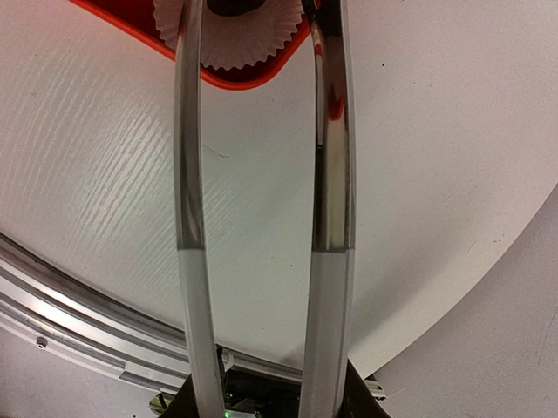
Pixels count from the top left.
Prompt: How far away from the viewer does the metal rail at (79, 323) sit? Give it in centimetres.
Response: 20.7 cm

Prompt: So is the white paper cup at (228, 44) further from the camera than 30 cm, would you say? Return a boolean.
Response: false

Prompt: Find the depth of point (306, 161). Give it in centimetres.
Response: 19.8 cm

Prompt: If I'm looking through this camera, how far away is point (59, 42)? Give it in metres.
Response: 0.122 m

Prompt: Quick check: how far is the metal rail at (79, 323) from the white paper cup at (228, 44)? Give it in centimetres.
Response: 24.1 cm

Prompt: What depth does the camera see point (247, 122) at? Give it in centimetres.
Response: 17.6 cm

